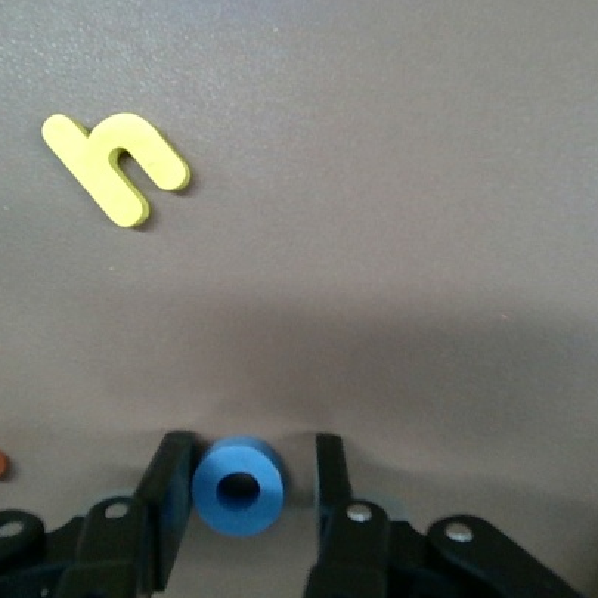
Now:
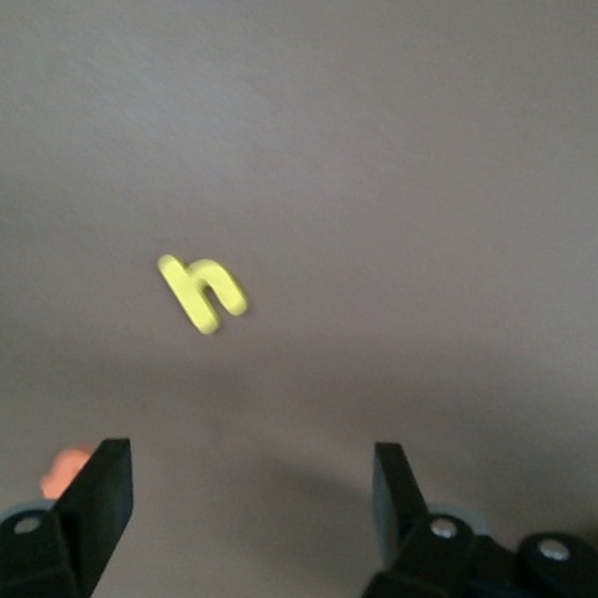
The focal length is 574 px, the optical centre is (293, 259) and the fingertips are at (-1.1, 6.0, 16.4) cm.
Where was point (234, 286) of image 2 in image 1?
[166, 149]
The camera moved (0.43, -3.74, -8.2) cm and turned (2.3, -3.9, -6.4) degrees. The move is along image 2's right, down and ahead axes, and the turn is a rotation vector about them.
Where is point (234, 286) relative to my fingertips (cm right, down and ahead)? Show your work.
Match in image 1: (166, 149)
Lens distortion: small
Corrected for the turn = (166, 149) rotated by (-2.3, 3.9, 6.4) degrees = (219, 163)
Parallax in y = 163 - 286 = -123 px
Pixels from centre = 163 - 259 = -96 px
Depth = (focal length × move down - pixels from centre × move ahead) / parallax = (574 × (-3.74) - (-96) × (-8.2)) / (-123) = (-2146.76 - 787.2) / (-123) = -2933.96 / (-123) = 23.9 cm
Right of the camera = (x - centre x) × depth / focal length = (234 - 293) × 23.9 / 574 = -2.5 cm
Down from the camera = (y - centre y) × depth / focal length = (286 - 259) × 23.9 / 574 = 1.1 cm
Offset = (right, down, depth) - fingertips = (-2.5, 1.1, 23.9) - (-1.1, 6.0, 16.4) = (-1.4, -4.9, 7.5) cm
Would closing now pinch that exact spot? no
